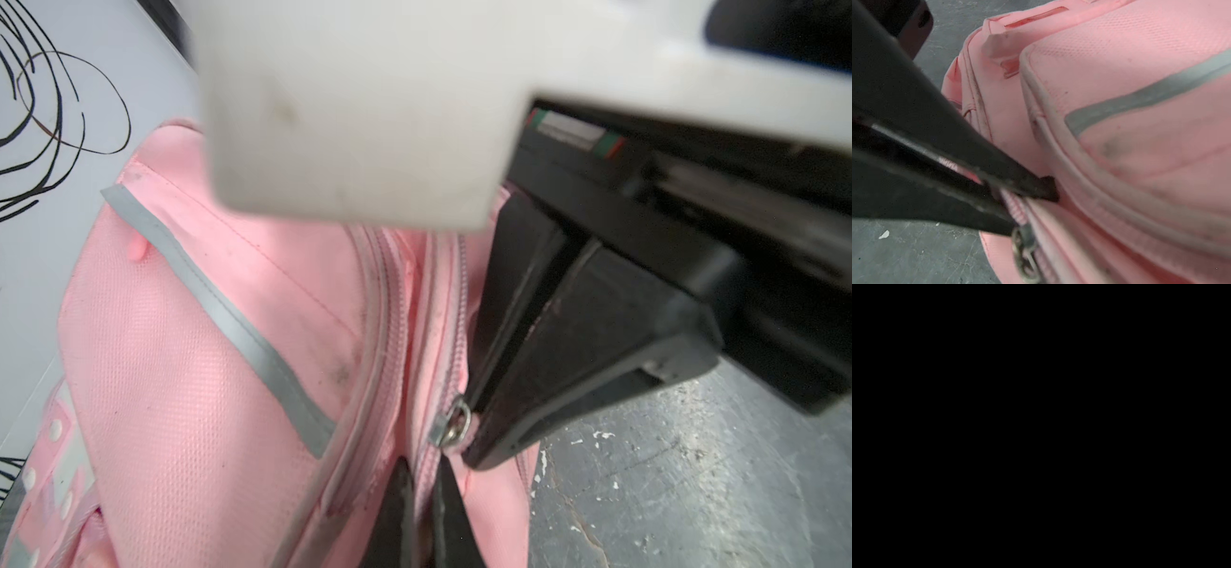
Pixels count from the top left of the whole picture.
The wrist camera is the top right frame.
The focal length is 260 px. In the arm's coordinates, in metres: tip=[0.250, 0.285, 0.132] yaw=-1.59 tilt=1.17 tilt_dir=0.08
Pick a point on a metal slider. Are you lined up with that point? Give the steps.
Metal slider: pixel (1026, 259)
Where the gripper would land if it went straight down: (1056, 275)
Offset right in the picture ≈ -0.002 m
Offset up in the picture ≈ -0.001 m
Picture right, in the arm's axes = (cos(yaw), sin(yaw)) = (cos(-1.59), sin(-1.59)) = (-0.019, -1.000)
Picture up, in the arm's axes = (-sin(yaw), cos(yaw)) = (1.000, -0.019)
Move = offset right × picture right + offset up × picture up = -0.002 × (-0.019, -1.000) + (-0.001) × (1.000, -0.019) = (-0.001, 0.002) m
New position = tip + move = (0.250, 0.285) + (-0.001, 0.002) = (0.249, 0.287) m
Distance to move = √((-0.001)² + 0.002²) = 0.002 m
Lined up (within 0.02 m)? 0.002 < 0.02, so yes
